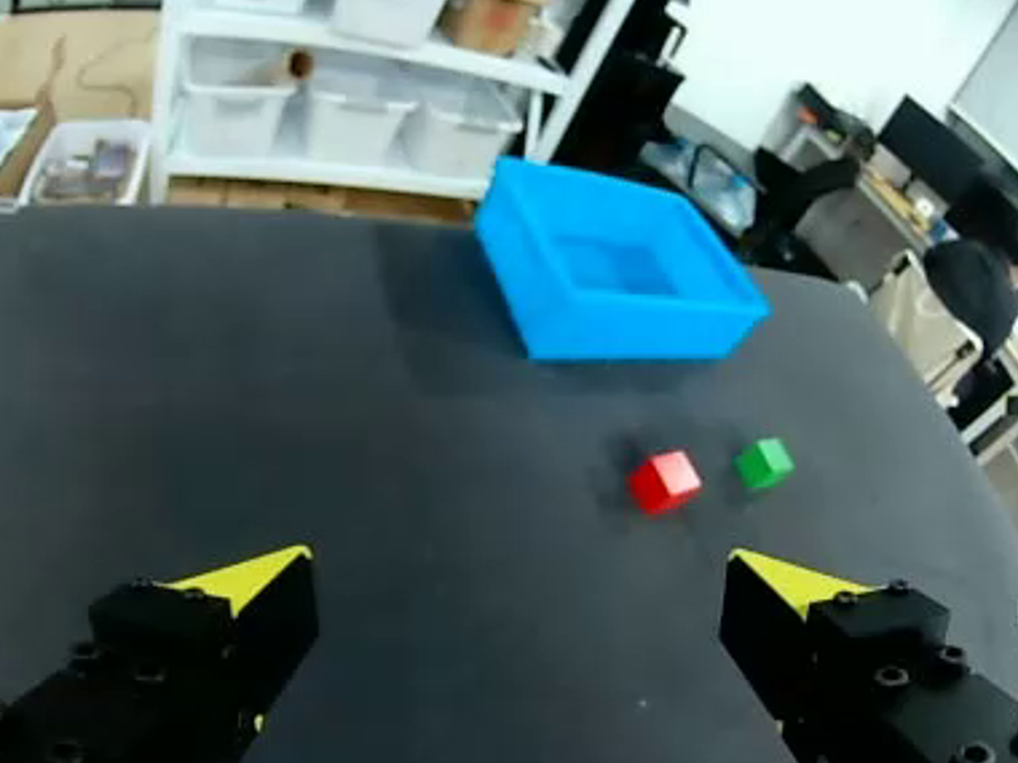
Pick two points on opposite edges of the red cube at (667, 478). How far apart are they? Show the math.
Physical size ≈ 4.6 cm
Opposite edges: (631, 497), (693, 466)
Size in pixels = √((693 − 631)² + (497 − 466)²) = 69 px
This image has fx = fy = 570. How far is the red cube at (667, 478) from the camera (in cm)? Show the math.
Depth = focal length × physical size / size in pixels = 570 × 4.6 / 69 = 38.0 cm
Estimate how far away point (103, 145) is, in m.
1.17
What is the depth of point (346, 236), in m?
0.42
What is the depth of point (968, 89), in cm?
240.7
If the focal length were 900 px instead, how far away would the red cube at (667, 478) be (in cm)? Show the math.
Depth = focal length × physical size / size in pixels = 900 × 4.6 / 69 = 60.0 cm
